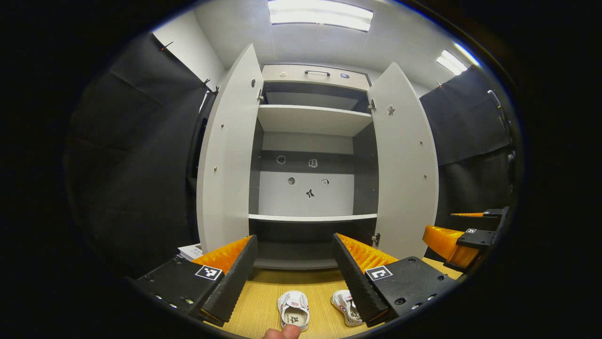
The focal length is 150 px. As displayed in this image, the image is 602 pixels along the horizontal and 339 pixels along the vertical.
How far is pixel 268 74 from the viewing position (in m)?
0.528

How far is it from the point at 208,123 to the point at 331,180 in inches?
25.21

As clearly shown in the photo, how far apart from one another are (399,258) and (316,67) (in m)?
0.905

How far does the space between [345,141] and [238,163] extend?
1.942ft

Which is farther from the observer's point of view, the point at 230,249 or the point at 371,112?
the point at 371,112

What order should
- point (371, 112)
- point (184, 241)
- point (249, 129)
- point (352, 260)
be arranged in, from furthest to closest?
point (184, 241) > point (371, 112) > point (249, 129) > point (352, 260)

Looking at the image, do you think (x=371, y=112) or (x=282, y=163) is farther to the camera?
(x=282, y=163)

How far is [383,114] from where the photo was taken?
1.443ft

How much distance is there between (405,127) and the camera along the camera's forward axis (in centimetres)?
33.1

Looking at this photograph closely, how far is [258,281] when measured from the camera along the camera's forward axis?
1.346ft

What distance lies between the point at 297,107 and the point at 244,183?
0.360m

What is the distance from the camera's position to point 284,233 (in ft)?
2.161

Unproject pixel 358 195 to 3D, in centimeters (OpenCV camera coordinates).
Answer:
(27.9, 12.8, 67.8)

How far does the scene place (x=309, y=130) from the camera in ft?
2.356

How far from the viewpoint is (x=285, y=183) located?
0.733 meters

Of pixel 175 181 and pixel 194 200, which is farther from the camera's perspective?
pixel 194 200

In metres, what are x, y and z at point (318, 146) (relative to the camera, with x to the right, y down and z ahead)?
(0.092, -0.151, 0.757)

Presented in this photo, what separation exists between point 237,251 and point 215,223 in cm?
15.9

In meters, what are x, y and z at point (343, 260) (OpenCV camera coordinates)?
(0.037, 0.086, 0.104)

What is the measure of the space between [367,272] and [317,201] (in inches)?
26.69

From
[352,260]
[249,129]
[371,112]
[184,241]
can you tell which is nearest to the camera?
[352,260]

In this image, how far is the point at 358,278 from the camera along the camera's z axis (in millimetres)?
67

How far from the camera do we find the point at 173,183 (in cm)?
65.9
